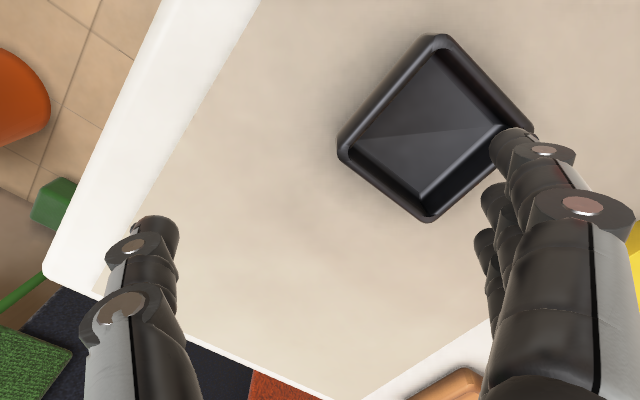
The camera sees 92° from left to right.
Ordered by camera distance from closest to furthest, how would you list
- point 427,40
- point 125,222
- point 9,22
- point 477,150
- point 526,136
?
1. point 526,136
2. point 427,40
3. point 477,150
4. point 125,222
5. point 9,22

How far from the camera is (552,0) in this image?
0.208 metres

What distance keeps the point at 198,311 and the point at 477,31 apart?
1.243 feet

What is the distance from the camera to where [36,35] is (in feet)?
3.268

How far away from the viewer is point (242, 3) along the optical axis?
213 millimetres

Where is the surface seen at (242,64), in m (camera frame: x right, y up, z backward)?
(-0.057, 0.100, -0.227)

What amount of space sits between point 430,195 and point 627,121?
6.42 inches

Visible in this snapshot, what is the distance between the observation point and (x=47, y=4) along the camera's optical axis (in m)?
0.954

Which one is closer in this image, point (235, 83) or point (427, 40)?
point (427, 40)

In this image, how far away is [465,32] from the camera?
0.217 meters

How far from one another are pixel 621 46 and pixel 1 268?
1.614 m

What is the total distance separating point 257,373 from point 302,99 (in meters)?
1.060

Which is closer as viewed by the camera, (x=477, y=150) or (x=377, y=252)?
(x=477, y=150)

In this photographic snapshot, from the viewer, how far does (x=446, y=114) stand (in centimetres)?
23.9

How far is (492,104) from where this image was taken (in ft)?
0.714

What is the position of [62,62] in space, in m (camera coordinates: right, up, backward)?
(-0.862, 0.460, -1.035)

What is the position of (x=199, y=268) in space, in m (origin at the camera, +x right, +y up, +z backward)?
(-0.127, -0.072, -0.325)

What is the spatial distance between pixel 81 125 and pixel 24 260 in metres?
0.539

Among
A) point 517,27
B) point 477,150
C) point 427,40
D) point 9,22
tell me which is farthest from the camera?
point 9,22

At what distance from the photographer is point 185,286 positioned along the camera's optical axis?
0.338 meters

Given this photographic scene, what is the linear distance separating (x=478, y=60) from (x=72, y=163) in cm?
147.2

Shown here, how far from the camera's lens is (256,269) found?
0.326 meters

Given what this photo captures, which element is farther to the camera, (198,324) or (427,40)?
(198,324)
